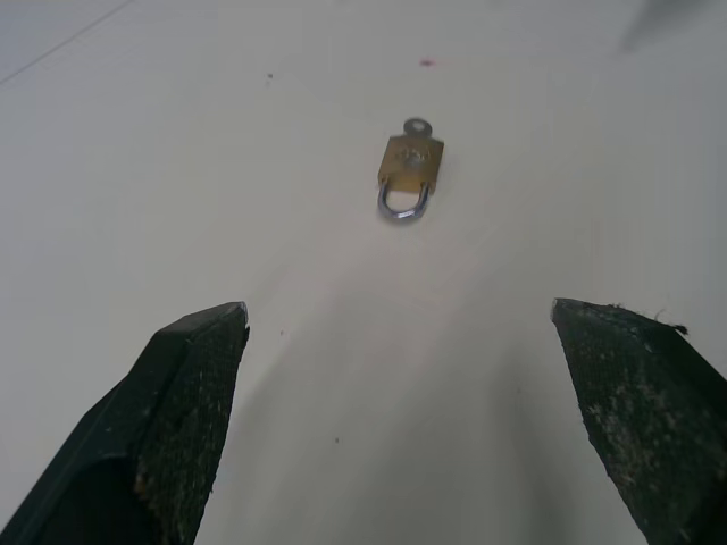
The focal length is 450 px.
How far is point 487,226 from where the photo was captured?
0.156m

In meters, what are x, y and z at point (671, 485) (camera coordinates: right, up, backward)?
(0.045, -0.031, -0.065)

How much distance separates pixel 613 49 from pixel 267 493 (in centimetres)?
22.6

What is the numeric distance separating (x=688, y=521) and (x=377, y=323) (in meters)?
0.092

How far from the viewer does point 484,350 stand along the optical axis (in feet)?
0.439

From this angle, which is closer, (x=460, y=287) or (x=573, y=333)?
(x=573, y=333)

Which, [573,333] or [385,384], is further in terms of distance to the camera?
[385,384]

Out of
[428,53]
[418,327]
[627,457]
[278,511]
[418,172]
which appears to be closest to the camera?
[627,457]

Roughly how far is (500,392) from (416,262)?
0.050 meters

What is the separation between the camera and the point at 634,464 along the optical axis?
7.3 cm

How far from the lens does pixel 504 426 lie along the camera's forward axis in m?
0.121

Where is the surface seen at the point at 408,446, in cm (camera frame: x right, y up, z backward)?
(1.2, -4.7, -12.2)

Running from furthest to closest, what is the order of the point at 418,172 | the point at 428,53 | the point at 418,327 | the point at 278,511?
the point at 428,53 > the point at 418,172 > the point at 418,327 > the point at 278,511

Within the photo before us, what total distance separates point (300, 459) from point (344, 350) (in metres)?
0.034

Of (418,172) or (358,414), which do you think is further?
(418,172)

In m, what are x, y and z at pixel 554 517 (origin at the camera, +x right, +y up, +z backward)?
(0.046, -0.058, -0.106)

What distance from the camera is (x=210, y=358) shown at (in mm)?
80

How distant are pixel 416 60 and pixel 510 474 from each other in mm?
176

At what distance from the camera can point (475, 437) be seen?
0.121 meters

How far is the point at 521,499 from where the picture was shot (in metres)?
0.110

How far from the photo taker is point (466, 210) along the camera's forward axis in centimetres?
16.1

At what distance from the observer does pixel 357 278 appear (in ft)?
0.496
